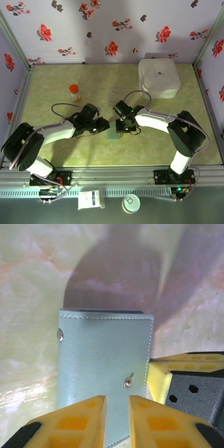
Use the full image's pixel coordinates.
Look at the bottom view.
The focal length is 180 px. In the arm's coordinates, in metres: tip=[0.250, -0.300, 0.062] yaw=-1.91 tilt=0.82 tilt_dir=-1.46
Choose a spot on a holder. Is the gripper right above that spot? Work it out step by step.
Holder: pixel (101, 359)
Going straight down, the gripper lands at: (86, 376)
Offset right in the image ≈ 0.012 m
Offset up in the image ≈ 0.009 m
Image right, in the arm's axes = (cos(yaw), sin(yaw)) = (cos(-1.91), sin(-1.91)) = (-0.333, -0.943)
Image up, in the arm's axes = (-sin(yaw), cos(yaw)) = (0.943, -0.333)
Move = offset right × image right + offset up × image up = 0.012 × (-0.333, -0.943) + 0.009 × (0.943, -0.333) = (0.004, -0.014) m
Target = tip + move = (0.250, -0.300) + (0.004, -0.014) = (0.254, -0.314) m
Distance to move = √(0.004² + (-0.014)²) = 0.015 m
Lined up (within 0.02 m)? 0.015 < 0.02, so yes
